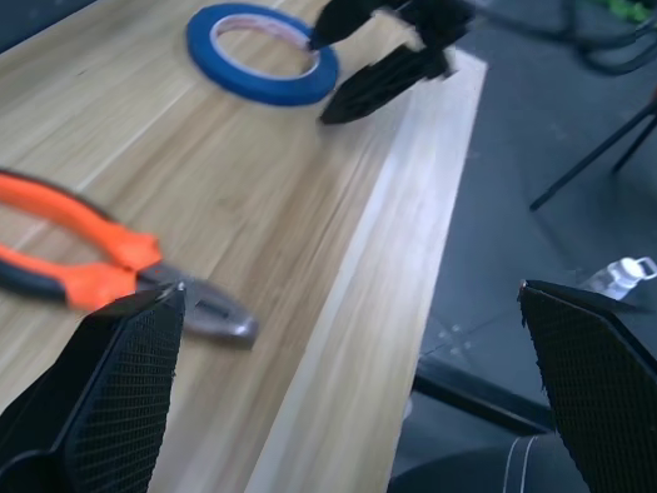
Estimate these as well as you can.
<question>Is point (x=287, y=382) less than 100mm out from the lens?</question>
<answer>Nope.</answer>
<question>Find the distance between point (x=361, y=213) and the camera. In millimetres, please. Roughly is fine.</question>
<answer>Approx. 293mm.</answer>
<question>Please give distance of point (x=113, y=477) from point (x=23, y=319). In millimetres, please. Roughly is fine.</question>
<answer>Approx. 159mm.</answer>
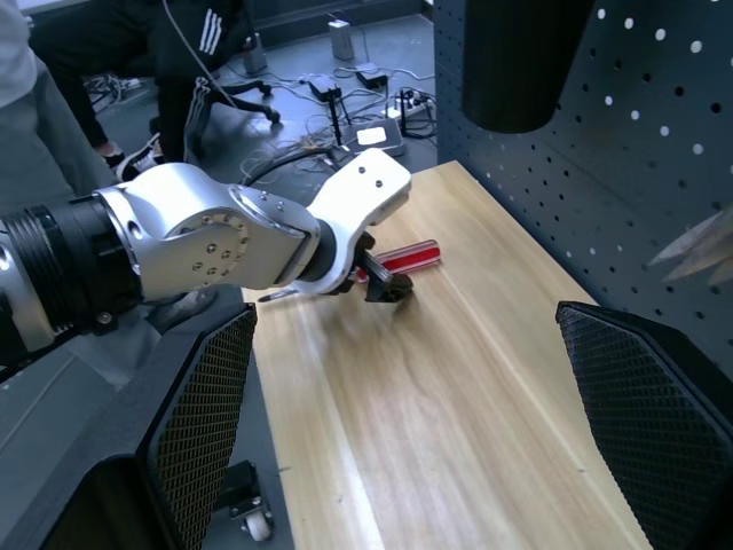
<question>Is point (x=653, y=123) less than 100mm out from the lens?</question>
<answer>Nope.</answer>
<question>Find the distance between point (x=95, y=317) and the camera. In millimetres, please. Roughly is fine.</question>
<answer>Approx. 210mm.</answer>
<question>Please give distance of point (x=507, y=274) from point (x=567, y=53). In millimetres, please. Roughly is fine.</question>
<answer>Approx. 209mm.</answer>
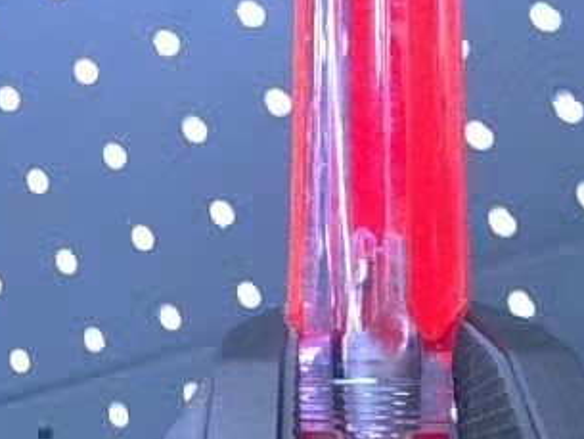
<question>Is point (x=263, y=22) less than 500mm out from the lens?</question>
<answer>Yep.</answer>
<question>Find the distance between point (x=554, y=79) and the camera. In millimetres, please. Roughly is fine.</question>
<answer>Approx. 186mm.</answer>
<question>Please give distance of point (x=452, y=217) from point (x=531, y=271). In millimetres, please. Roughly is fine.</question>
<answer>Approx. 96mm.</answer>
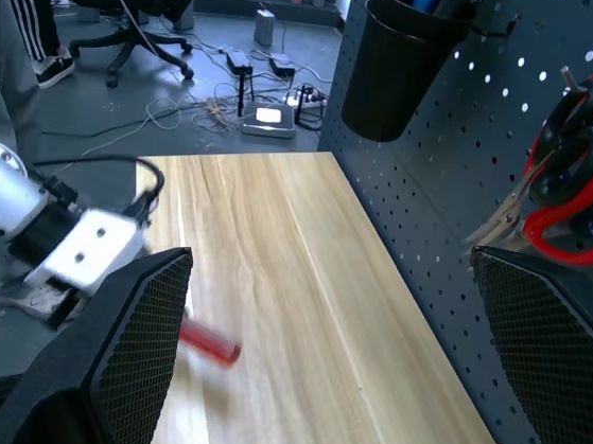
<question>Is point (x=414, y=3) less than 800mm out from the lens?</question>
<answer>Yep.</answer>
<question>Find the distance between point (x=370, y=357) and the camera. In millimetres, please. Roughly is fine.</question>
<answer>Approx. 392mm.</answer>
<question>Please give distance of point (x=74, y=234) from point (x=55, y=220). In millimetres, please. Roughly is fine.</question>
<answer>Approx. 31mm.</answer>
